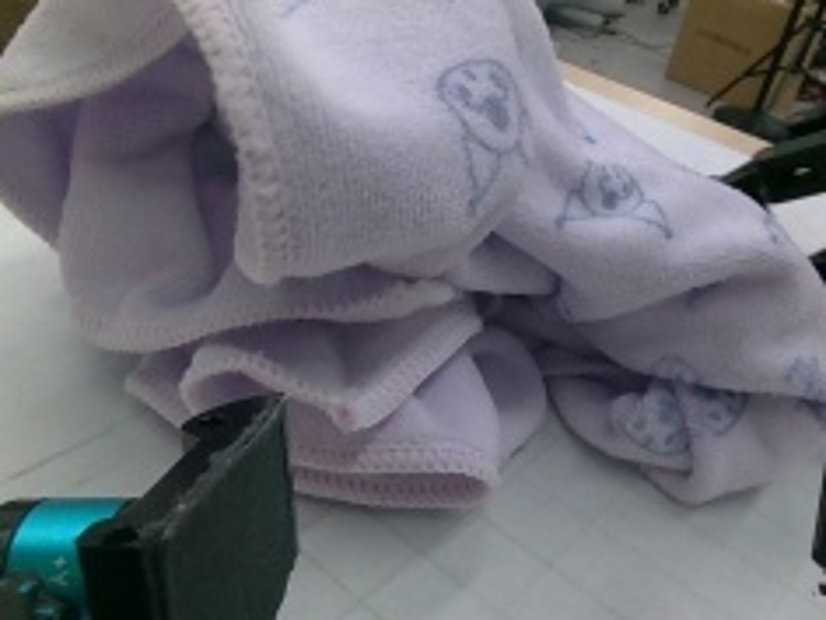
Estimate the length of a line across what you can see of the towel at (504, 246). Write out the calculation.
Real span ≈ 17.3 cm
Edge pixels: (57, 246), (792, 246)
Apparent span = 792 − 57 = 735 px
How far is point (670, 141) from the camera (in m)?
0.44
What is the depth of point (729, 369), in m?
0.19
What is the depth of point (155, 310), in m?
0.17
